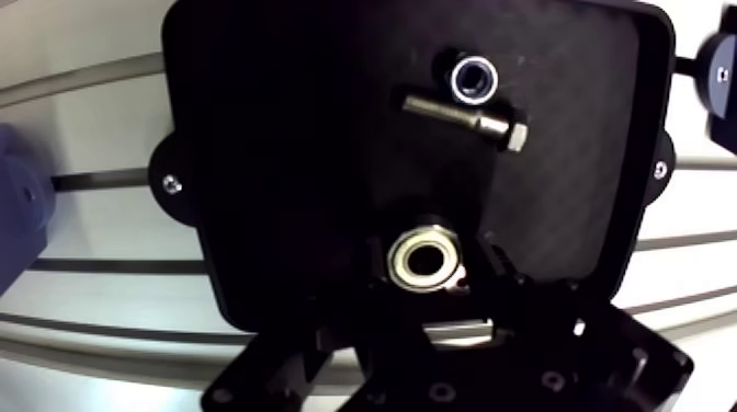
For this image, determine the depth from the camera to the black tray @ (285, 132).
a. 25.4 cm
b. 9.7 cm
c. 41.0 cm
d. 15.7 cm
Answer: d. 15.7 cm
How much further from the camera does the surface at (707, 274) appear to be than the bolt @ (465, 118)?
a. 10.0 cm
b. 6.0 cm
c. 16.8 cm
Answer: b. 6.0 cm
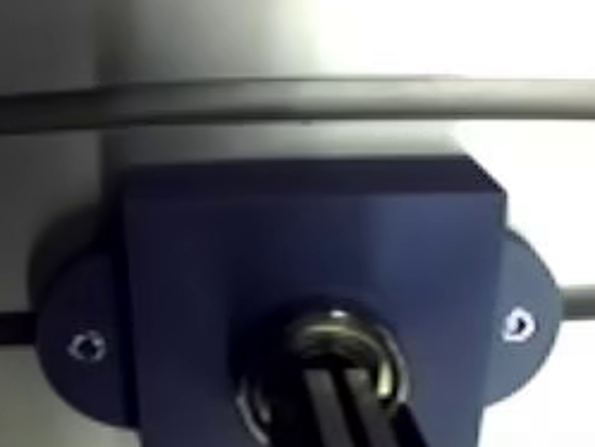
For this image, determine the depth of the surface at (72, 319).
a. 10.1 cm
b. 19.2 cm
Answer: b. 19.2 cm
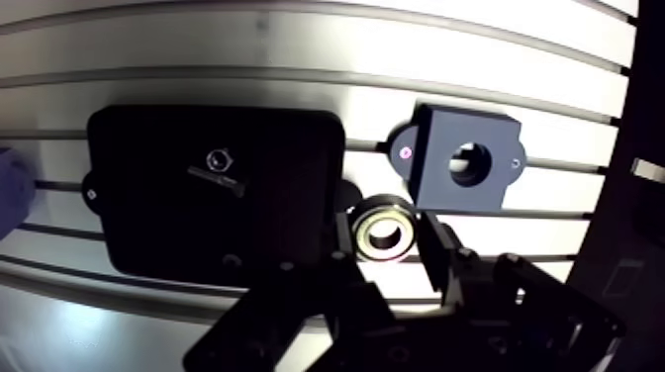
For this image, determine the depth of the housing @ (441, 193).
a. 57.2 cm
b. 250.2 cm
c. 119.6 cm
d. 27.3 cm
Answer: d. 27.3 cm
